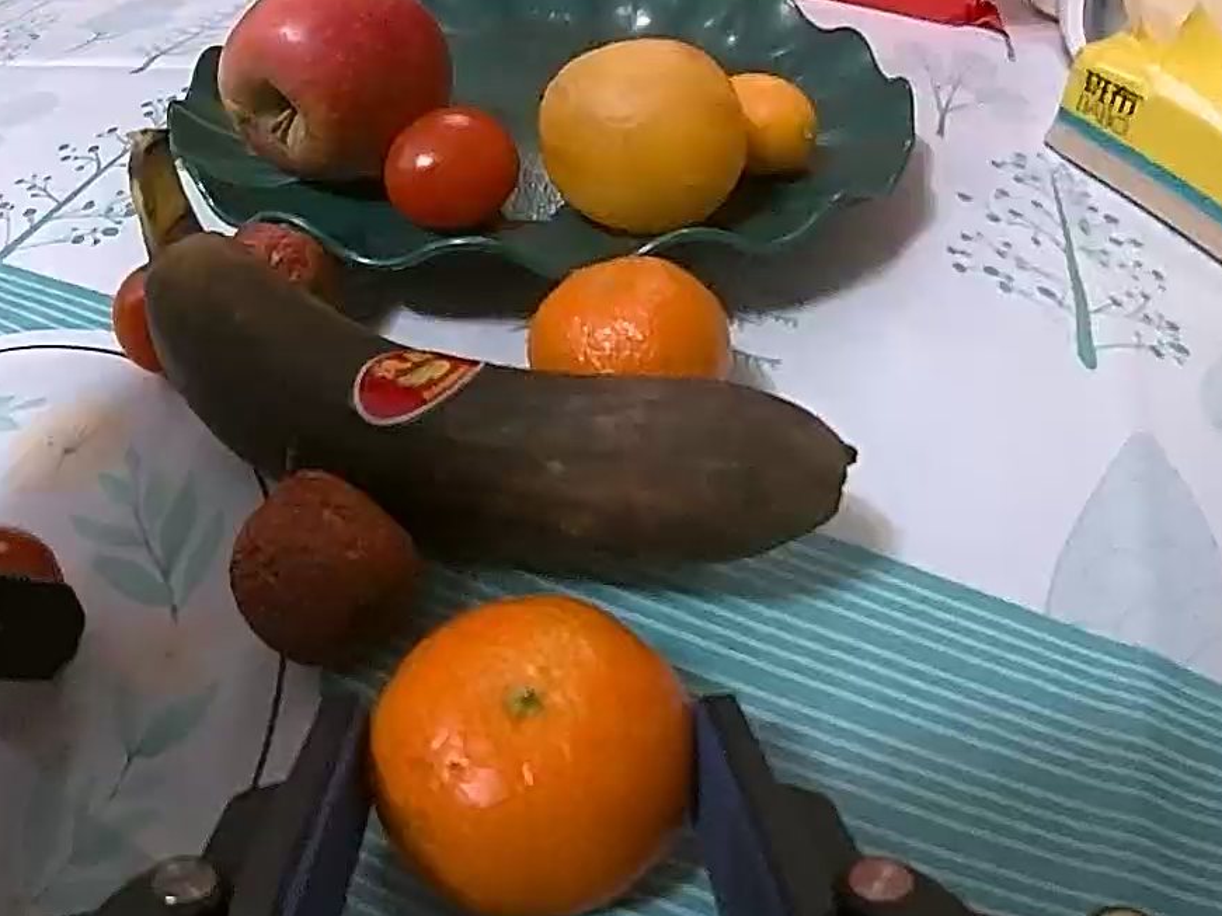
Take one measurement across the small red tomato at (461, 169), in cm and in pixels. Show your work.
True size ≈ 3.4 cm
Edges: (383, 169), (517, 169)
Apparent size = 517 − 383 = 134 px
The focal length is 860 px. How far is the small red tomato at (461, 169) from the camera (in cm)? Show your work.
Distance from the camera = focal length × true size ÷ apparent size = 860 × 3.4 ÷ 134 = 21.8 cm
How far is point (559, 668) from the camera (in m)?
0.106
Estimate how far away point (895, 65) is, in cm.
31.8
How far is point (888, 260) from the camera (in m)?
0.221
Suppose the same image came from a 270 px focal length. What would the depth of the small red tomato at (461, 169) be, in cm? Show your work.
Distance from the camera = focal length × true size ÷ apparent size = 270 × 3.4 ÷ 134 = 6.9 cm
